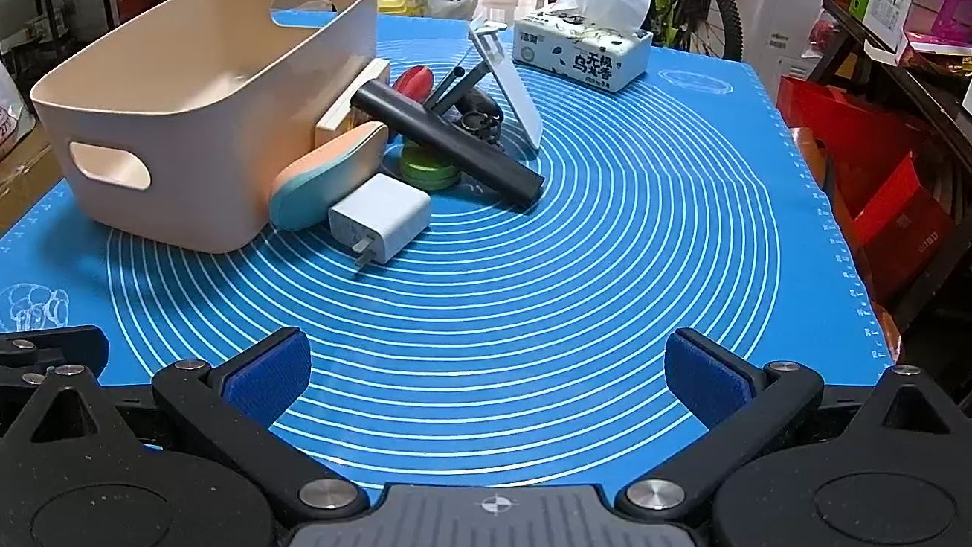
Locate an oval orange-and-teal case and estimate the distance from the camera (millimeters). (326, 176), 351 mm
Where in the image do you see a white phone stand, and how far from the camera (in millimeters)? (509, 88), 458 mm
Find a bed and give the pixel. The camera can't see the bed from here.
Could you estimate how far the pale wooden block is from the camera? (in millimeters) Roughly 419 mm from the viewpoint.
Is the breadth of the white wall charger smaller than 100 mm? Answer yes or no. Yes
